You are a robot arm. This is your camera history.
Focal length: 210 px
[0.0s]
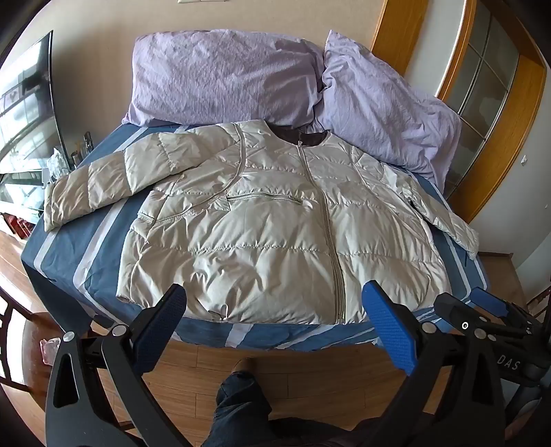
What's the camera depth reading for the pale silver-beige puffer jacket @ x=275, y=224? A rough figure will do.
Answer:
It's roughly 29 centimeters from the lens.
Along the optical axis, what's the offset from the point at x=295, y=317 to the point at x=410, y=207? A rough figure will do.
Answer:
The point at x=410, y=207 is 20 centimeters farther back.
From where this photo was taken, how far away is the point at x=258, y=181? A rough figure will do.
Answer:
35 centimeters, roughly.
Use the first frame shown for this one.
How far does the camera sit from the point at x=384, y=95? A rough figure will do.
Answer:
50 centimeters, roughly.
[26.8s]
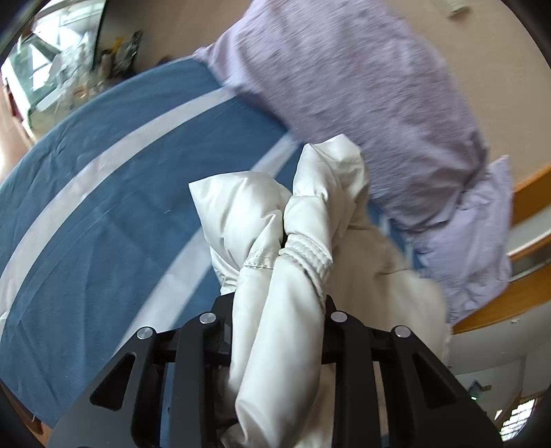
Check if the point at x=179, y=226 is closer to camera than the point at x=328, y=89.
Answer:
yes
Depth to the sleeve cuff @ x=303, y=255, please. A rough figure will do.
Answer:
Somewhere near 9 centimeters.
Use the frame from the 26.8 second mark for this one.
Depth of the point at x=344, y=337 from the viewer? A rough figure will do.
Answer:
Looks like 7 centimeters.
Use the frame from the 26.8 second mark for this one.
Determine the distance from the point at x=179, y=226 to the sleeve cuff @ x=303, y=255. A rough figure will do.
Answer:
Estimated: 13 centimeters.
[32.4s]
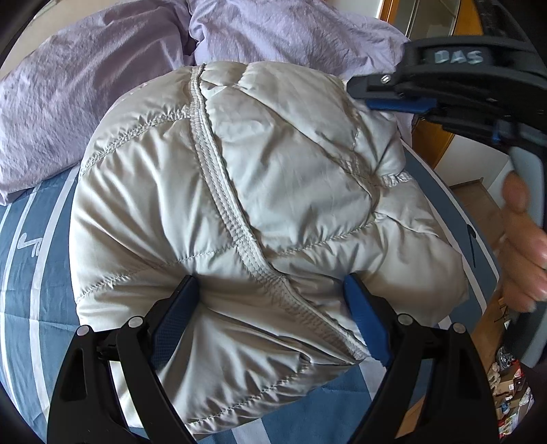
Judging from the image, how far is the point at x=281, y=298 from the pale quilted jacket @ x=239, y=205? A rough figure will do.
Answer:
I get 5 centimeters.
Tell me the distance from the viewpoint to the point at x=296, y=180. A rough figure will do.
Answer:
About 11 centimeters from the camera.
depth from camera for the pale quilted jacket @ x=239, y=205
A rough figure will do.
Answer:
11 centimeters from the camera.
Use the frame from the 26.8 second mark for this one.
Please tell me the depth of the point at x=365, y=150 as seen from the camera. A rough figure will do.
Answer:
That's 32 centimeters.
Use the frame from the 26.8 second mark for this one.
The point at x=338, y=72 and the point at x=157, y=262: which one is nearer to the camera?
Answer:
The point at x=157, y=262 is nearer the lens.
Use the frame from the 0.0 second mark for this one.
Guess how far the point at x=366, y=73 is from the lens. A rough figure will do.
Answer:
About 49 centimeters.
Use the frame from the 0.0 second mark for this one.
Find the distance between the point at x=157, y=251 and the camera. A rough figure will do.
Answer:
Approximately 25 centimeters.
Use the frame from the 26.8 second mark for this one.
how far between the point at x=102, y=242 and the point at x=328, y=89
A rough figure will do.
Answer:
roughly 34 centimeters
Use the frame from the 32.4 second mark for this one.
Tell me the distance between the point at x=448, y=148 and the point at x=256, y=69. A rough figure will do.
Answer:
Looks like 160 centimeters.
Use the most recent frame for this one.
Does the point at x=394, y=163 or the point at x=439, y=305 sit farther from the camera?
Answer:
The point at x=394, y=163 lies farther out.
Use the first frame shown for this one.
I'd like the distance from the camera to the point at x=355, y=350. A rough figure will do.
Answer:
Somewhere near 91 centimeters.
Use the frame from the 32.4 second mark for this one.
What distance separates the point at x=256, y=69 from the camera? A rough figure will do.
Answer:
Roughly 13 centimeters.
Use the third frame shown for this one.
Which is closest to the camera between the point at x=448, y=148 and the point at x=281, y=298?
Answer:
Going with the point at x=281, y=298.
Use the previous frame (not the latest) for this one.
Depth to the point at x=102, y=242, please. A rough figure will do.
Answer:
Estimated at 13 centimeters.
